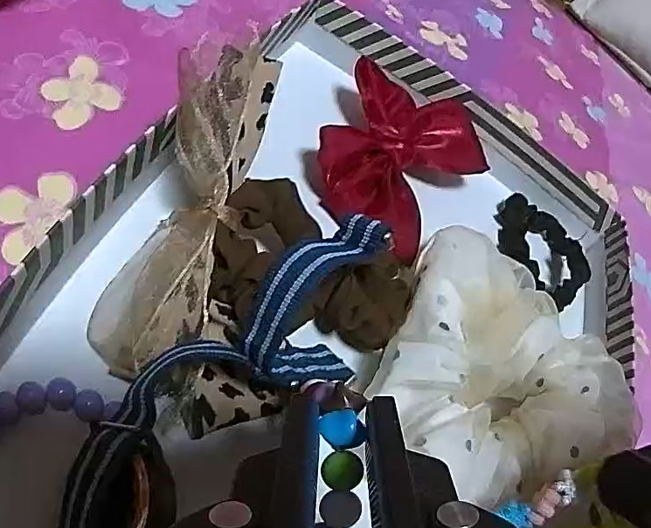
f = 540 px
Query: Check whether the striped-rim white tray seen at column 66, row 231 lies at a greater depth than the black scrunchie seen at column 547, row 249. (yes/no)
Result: No
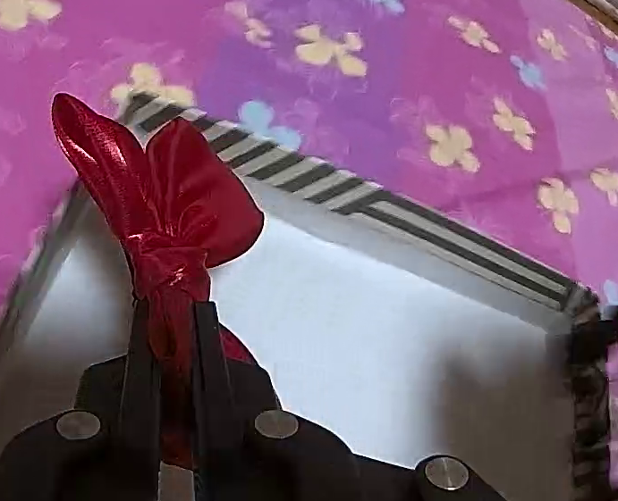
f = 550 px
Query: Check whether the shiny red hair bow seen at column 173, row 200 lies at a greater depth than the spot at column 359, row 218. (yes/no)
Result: No
